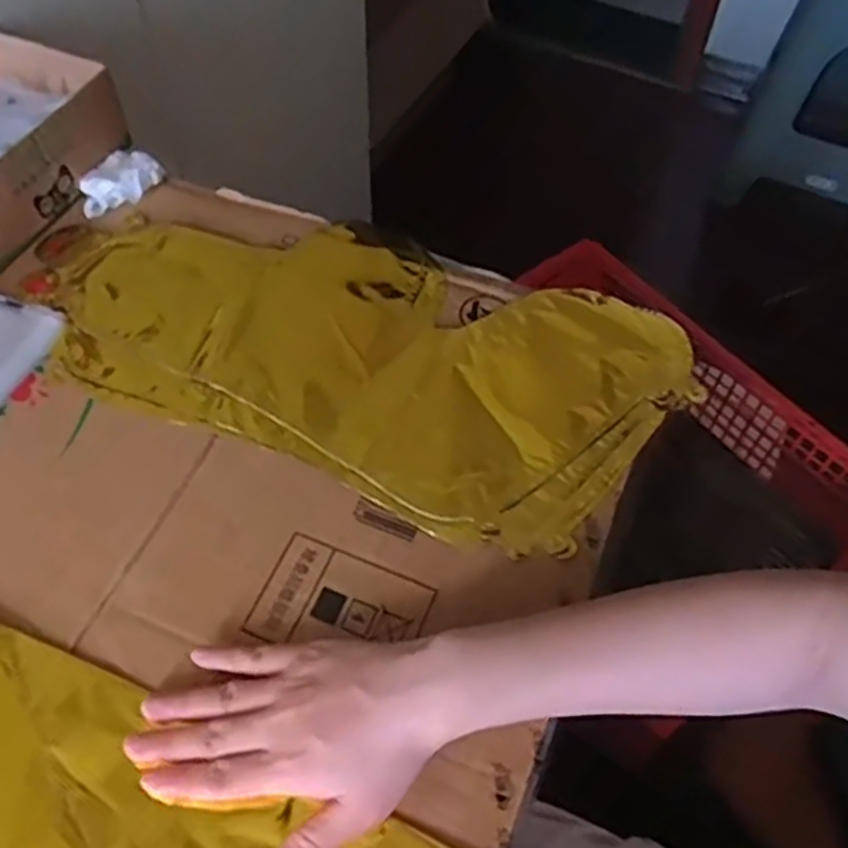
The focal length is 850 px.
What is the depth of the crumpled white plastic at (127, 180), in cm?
64.7
